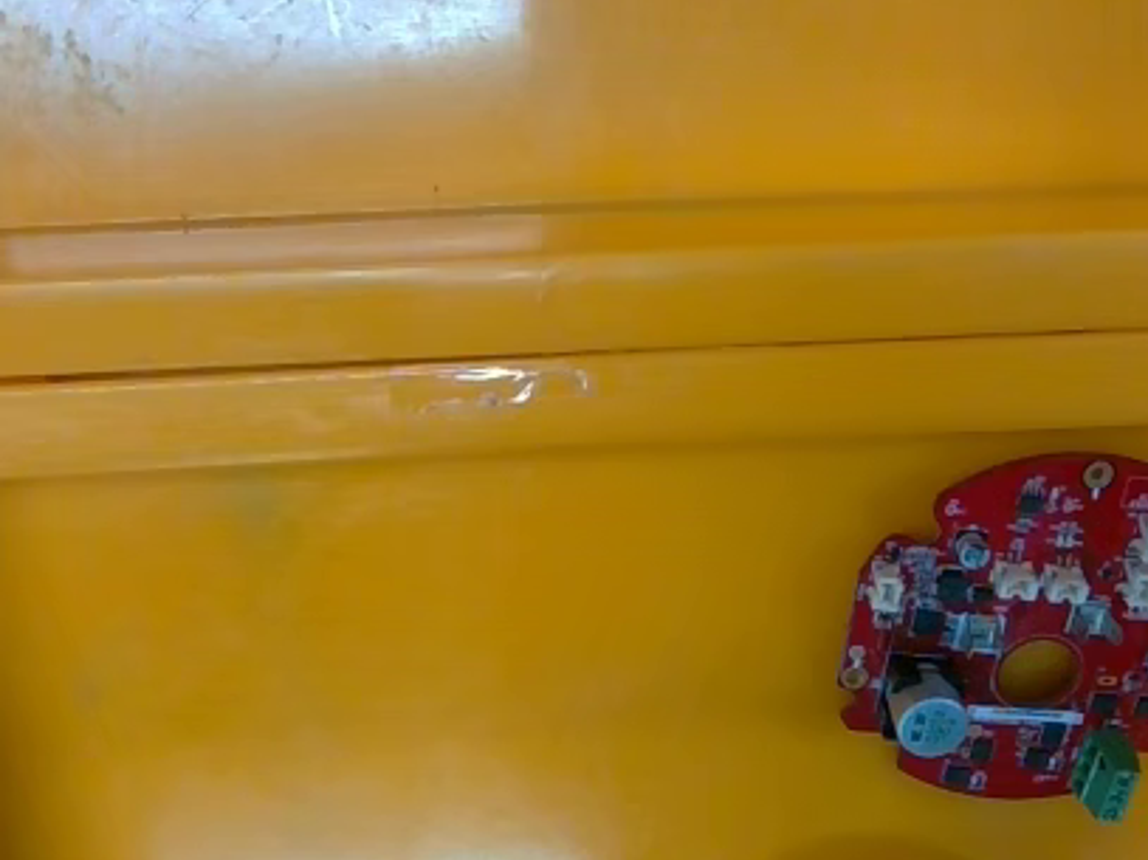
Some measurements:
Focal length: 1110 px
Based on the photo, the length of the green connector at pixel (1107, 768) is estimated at 21 mm.
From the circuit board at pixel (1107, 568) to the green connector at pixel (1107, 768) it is 49 mm.
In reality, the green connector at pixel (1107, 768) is 14 mm wide.
